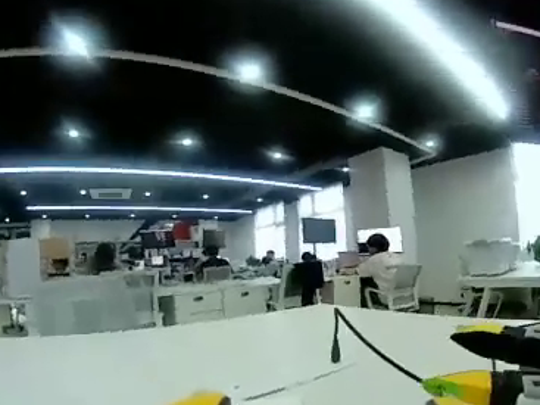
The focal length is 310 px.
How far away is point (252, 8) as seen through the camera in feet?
7.19

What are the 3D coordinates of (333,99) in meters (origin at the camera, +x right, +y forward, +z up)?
(0.717, 3.562, 1.259)

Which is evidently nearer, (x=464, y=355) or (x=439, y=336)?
(x=464, y=355)

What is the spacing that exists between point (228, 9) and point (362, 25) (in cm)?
113.5

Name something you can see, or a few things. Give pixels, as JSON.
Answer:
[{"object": "thin black cable", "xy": [375, 349]}]

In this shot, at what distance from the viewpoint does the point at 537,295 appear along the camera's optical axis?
2.24m

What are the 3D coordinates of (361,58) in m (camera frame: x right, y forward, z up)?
(0.844, 2.798, 1.480)

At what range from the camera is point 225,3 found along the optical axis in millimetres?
2120

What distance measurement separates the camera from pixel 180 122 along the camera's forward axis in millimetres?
4031

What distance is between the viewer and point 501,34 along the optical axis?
194.4 cm

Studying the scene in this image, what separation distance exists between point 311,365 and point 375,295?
2969mm

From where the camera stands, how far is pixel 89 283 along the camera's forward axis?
921mm

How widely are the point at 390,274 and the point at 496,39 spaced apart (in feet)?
8.69

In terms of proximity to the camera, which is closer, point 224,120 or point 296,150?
point 224,120

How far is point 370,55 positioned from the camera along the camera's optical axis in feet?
8.93

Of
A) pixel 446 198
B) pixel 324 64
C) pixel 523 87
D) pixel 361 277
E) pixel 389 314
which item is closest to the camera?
pixel 523 87

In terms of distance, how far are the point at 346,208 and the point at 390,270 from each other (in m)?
3.32

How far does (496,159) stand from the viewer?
13.077 ft
